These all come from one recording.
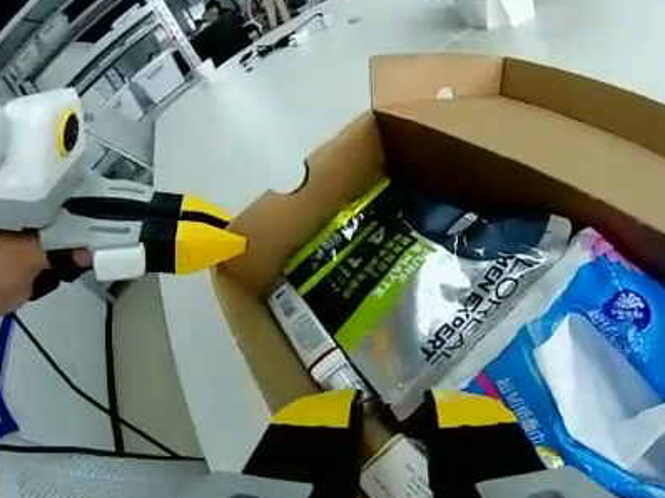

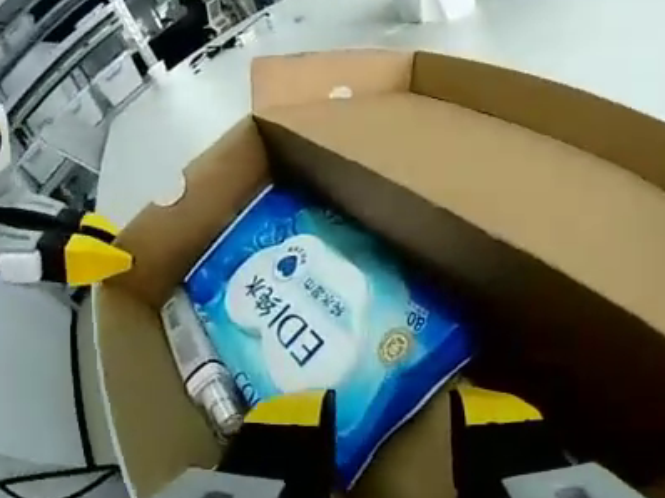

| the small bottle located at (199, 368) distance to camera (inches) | 7.5 |
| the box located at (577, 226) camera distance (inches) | 3.9 |
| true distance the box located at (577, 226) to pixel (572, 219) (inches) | 0.2 |
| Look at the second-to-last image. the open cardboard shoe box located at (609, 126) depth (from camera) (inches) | 8.0 |
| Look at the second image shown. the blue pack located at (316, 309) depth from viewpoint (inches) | 7.0 |
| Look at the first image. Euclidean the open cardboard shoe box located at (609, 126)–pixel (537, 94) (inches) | 2.9 |
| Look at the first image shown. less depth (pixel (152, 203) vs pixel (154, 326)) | pixel (152, 203) |
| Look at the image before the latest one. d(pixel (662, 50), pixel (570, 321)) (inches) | 18.4 |
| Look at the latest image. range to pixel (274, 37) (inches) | 29.8 |
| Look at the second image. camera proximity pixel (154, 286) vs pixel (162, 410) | pixel (162, 410) |
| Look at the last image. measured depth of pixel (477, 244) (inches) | 4.2 |
